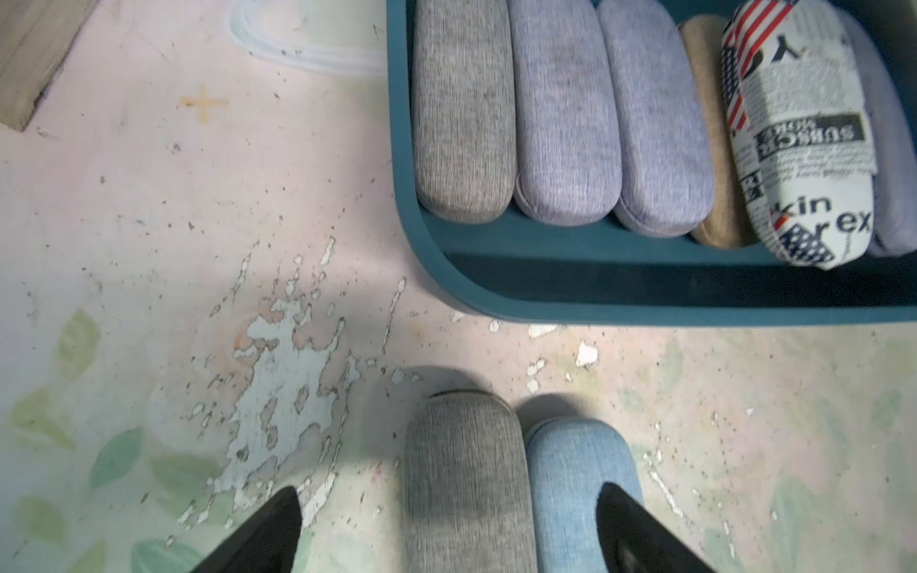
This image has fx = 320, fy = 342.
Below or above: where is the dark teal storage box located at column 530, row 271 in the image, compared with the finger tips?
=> Above.
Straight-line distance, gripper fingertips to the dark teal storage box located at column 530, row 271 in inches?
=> 5.3 inches.
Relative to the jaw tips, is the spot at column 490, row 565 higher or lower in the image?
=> Lower.
